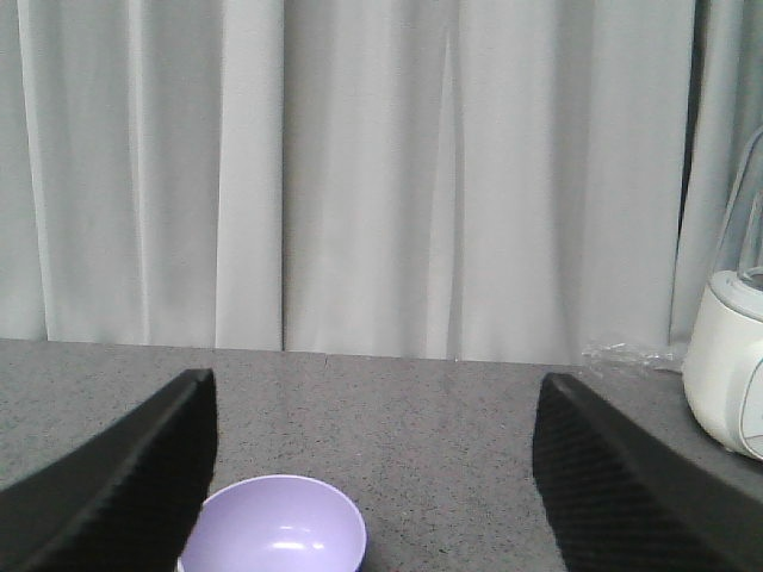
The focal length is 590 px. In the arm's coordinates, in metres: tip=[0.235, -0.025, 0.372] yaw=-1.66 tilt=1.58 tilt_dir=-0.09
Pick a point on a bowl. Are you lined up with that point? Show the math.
Bowl: pixel (274, 523)
Spot straight below the gripper: below the image
Error right in the image: about -0.072 m
Error up in the image: about 0.279 m
Image right, in the arm's axes = (cos(yaw), sin(yaw)) = (cos(-1.66), sin(-1.66)) = (-0.089, -0.996)
Image up, in the arm's axes = (-sin(yaw), cos(yaw)) = (0.996, -0.089)
Move = error right * image right + error up * image up = -0.072 * (-0.089, -0.996) + 0.279 * (0.996, -0.089) = (0.284, 0.047) m
Target = tip + move = (0.235, -0.025) + (0.284, 0.047) = (0.519, 0.022) m
Length of the move = sqrt(0.284^2 + 0.047^2) = 0.288 m
Lined up (within 0.02 m)? 0.288 >= 0.02, so no
